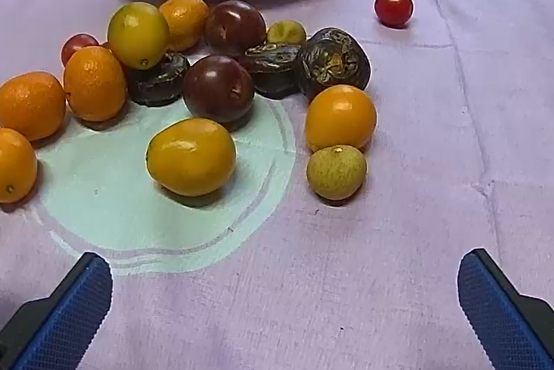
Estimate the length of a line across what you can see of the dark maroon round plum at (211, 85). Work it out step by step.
Real size ~ 3.9 cm
Endpoints: (183, 78), (252, 97)
Size in pixels = sqrt((252 - 183)**2 + (97 - 78)**2) = 72 px
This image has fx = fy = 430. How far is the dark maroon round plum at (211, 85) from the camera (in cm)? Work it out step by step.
Distance = focal length * real size / size in pixels = 430 * 3.9 / 72 = 23.3 cm
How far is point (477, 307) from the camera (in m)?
0.10
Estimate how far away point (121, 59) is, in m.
0.23
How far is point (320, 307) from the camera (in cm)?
16.3
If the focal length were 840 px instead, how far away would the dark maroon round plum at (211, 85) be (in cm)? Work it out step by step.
Distance = focal length * real size / size in pixels = 840 * 3.9 / 72 = 45.5 cm
